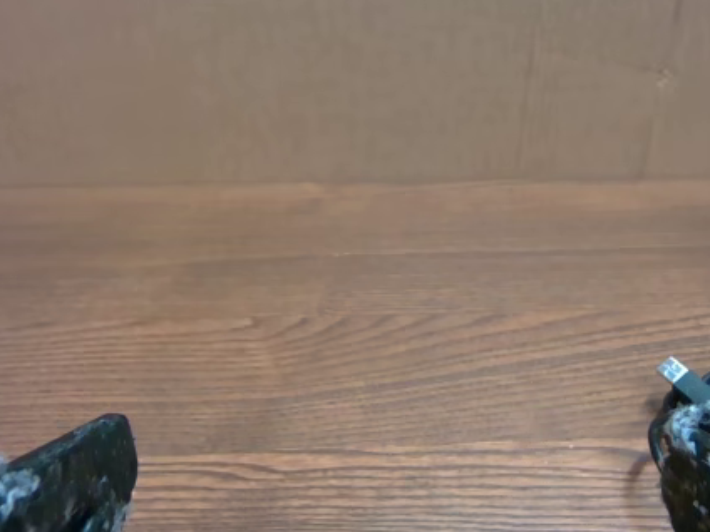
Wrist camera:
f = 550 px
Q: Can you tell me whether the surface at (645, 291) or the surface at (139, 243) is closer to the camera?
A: surface at (645, 291)
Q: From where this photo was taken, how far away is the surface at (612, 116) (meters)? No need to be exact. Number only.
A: 0.57
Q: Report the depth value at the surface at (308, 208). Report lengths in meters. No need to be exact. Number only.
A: 0.56
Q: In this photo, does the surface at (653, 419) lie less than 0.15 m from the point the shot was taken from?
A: no
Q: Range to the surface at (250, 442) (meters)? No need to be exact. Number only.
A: 0.31
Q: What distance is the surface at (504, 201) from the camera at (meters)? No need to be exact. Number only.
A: 0.56
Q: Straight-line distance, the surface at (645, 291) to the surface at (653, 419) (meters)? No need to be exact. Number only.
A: 0.14
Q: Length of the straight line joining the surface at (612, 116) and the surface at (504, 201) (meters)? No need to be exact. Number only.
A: 0.16
